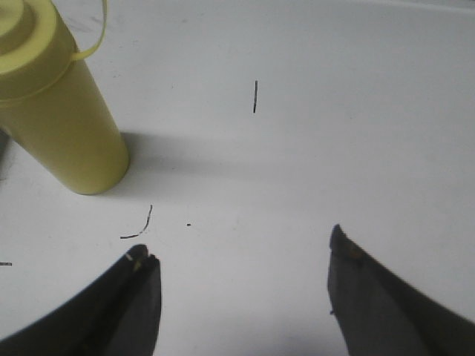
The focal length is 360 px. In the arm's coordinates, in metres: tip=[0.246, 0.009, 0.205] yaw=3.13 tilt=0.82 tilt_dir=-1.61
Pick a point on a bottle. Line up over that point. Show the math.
Bottle: at (55, 113)
Going straight down, the gripper lands at: (236, 317)
Error right in the picture ≈ -0.103 m
Error up in the picture ≈ 0.099 m
Picture right, in the arm's axes = (cos(yaw), sin(yaw)) = (cos(3.13), sin(3.13)) = (-1.000, 0.012)
Picture up, in the arm's axes = (-sin(yaw), cos(yaw)) = (-0.012, -1.000)
Move = error right * picture right + error up * picture up = -0.103 * (-1.000, 0.012) + 0.099 * (-0.012, -1.000) = (0.102, -0.100) m
Target = tip + move = (0.246, 0.009) + (0.102, -0.100) = (0.348, -0.091) m
Length of the move = sqrt(0.102^2 + (-0.100)^2) = 0.143 m
Already lined up (within 0.02 m)? 0.143 >= 0.02, so no
